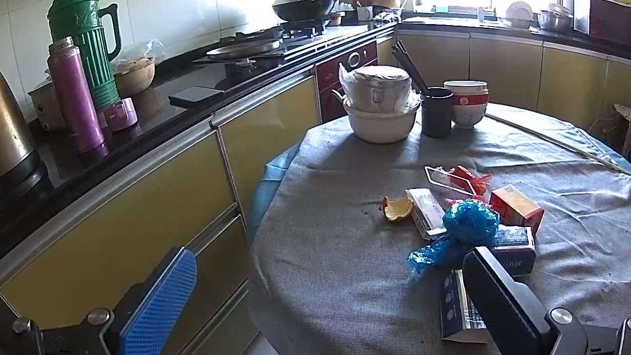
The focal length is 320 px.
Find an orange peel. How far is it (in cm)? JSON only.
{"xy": [397, 208], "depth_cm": 48.1}
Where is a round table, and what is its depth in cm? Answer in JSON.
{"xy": [369, 299], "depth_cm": 35.3}
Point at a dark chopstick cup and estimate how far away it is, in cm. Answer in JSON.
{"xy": [437, 112], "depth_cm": 69.2}
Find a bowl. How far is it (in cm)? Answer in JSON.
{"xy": [382, 110], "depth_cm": 66.4}
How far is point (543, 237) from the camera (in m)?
0.39
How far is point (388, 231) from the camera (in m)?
0.46
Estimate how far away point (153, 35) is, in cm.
96.6
